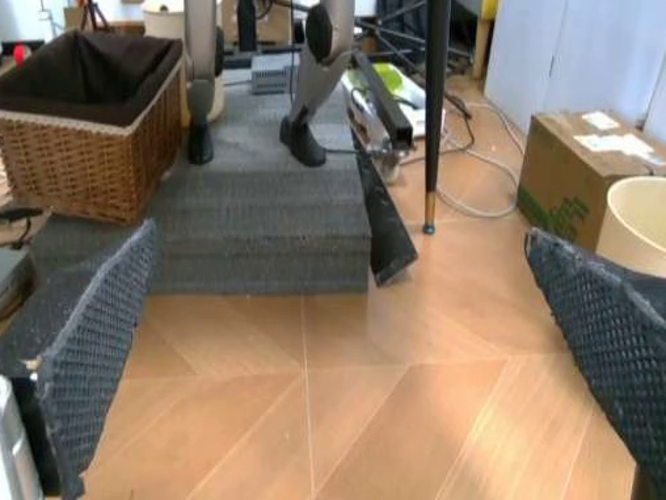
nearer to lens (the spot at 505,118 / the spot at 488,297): The spot at 488,297
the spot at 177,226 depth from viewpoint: 0.99 meters
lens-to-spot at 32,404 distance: 0.07 meters
